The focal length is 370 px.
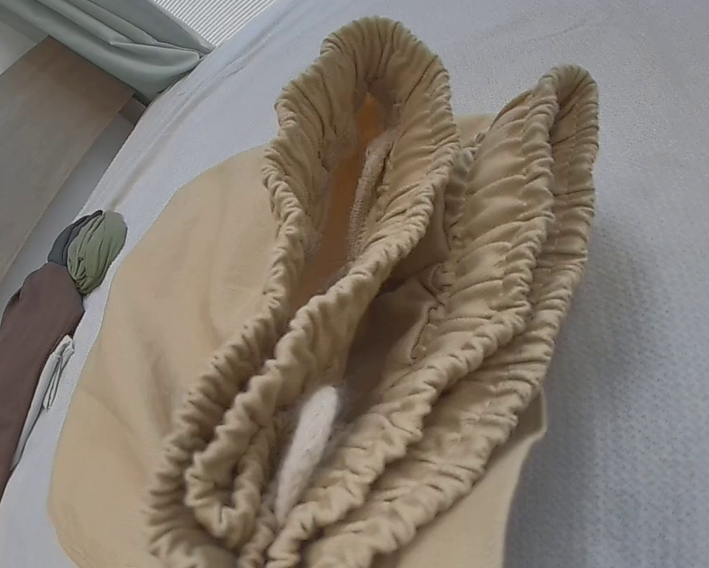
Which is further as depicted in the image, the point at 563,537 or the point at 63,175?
the point at 63,175

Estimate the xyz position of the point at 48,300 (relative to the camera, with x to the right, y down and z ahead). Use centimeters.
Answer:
(-39.7, 0.8, 38.4)

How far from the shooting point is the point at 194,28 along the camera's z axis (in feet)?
3.49

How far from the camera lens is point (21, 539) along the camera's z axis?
0.18 meters

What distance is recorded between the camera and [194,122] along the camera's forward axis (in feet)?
1.63

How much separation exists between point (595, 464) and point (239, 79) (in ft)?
1.89

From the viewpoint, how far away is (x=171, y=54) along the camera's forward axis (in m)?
1.02

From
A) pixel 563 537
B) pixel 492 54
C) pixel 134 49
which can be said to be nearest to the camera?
pixel 563 537

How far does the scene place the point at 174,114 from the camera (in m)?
0.67

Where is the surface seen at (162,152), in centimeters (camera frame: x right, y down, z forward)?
(-29.4, -22.1, 53.2)

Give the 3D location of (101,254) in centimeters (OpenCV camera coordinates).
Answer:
(-30.2, -4.6, 38.6)

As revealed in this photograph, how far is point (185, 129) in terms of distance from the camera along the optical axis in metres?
0.51

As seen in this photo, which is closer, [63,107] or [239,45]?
[239,45]

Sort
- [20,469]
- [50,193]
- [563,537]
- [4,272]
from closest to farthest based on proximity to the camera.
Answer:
[563,537] < [20,469] < [4,272] < [50,193]

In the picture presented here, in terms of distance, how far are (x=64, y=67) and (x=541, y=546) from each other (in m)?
1.54

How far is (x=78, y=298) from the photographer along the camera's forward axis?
382 millimetres

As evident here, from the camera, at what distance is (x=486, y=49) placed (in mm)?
187

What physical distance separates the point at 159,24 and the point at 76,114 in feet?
1.29

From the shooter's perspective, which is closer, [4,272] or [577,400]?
[577,400]

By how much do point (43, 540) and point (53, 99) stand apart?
1294 mm

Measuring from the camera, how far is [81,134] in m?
0.95

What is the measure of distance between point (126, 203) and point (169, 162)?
0.366 ft

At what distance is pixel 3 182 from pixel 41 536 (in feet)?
3.36
